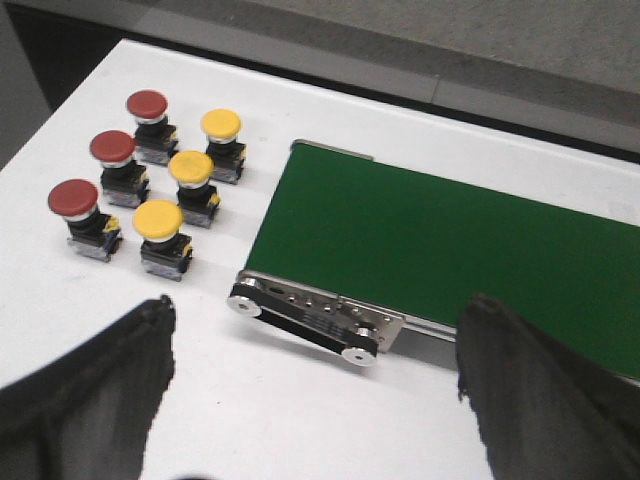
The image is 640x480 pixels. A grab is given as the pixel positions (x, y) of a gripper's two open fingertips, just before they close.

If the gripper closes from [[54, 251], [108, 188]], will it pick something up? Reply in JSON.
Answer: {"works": true}

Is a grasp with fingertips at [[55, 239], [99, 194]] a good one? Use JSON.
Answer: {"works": true}

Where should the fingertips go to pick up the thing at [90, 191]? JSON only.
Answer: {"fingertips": [[46, 234], [119, 206]]}

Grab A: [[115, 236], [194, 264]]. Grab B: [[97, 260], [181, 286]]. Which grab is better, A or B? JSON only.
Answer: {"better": "A", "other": "misses"}

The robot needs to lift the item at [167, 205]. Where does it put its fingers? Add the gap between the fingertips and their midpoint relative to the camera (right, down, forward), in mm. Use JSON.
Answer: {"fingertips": [[126, 248], [198, 229]], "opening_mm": 59, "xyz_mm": [-133, 18, 414]}

